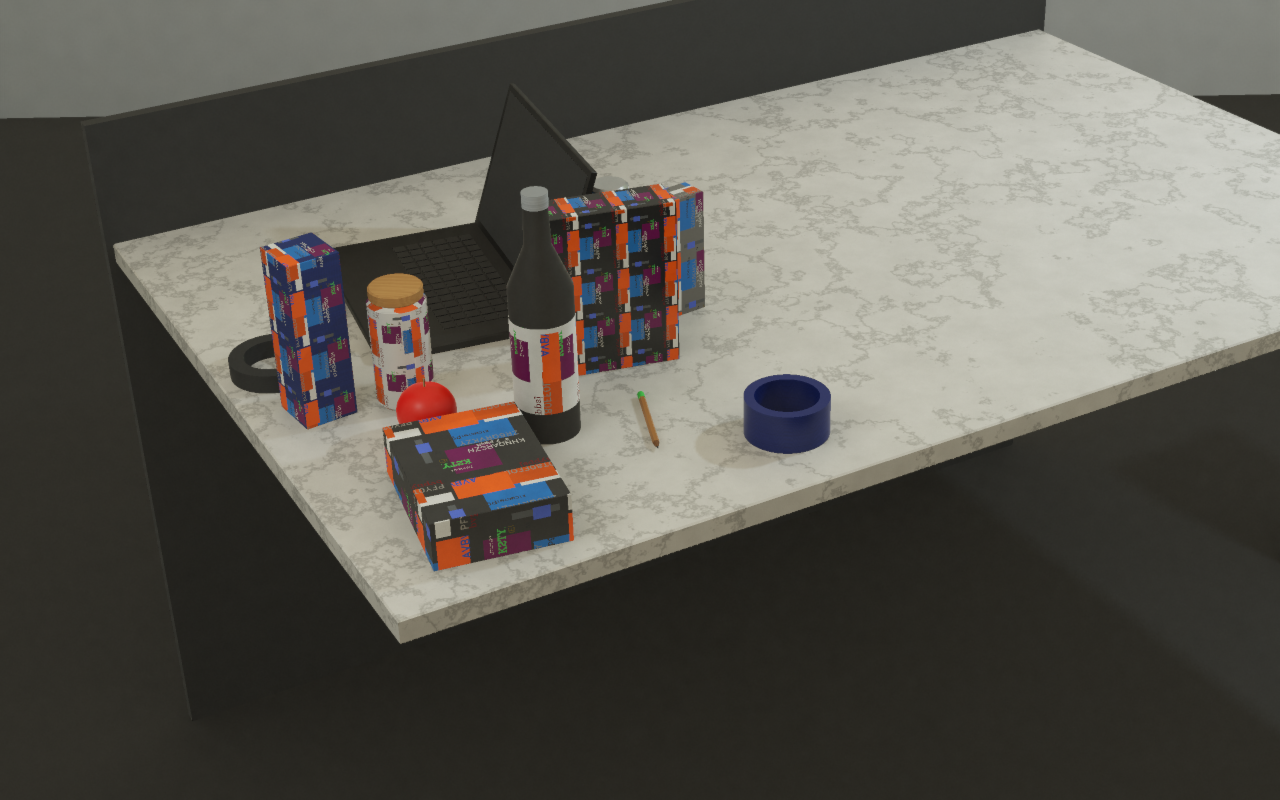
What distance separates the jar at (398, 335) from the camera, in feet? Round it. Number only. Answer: 7
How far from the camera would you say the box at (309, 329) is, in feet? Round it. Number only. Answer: 7
